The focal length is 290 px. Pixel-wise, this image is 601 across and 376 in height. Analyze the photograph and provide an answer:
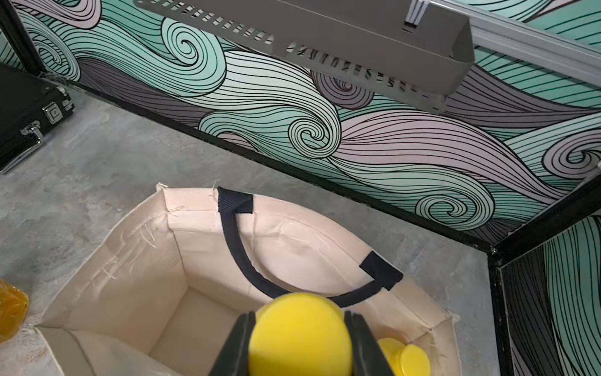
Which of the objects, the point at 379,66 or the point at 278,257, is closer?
the point at 379,66

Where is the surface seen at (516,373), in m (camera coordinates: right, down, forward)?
(0.389, 0.309, 0.545)

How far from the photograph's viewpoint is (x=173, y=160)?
615 mm

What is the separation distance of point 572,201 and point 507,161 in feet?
0.389

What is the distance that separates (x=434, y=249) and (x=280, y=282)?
1.291 feet

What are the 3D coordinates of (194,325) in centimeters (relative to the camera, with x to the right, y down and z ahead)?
(-16.0, 19.2, 44.8)

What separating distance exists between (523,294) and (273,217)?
0.552m

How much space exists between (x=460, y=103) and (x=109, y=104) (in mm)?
745

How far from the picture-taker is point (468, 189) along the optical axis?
0.582 meters

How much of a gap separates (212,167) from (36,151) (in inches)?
13.44

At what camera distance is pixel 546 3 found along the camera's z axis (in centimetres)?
33.6

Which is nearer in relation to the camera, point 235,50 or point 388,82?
point 388,82

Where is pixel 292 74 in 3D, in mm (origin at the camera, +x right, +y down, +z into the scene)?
(-15, -202, 529)

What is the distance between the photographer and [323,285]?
0.355 meters

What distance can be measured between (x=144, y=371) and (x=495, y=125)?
1.851 ft

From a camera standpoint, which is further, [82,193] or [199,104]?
[199,104]

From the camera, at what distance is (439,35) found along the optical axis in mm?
367

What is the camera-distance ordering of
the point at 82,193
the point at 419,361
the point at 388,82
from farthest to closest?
1. the point at 82,193
2. the point at 388,82
3. the point at 419,361

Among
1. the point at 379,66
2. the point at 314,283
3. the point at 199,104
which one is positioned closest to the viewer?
the point at 379,66

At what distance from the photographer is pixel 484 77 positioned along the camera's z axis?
42.8 centimetres

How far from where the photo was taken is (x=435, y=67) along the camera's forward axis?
0.957 feet

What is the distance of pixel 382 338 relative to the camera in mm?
317

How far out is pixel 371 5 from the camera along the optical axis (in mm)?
369
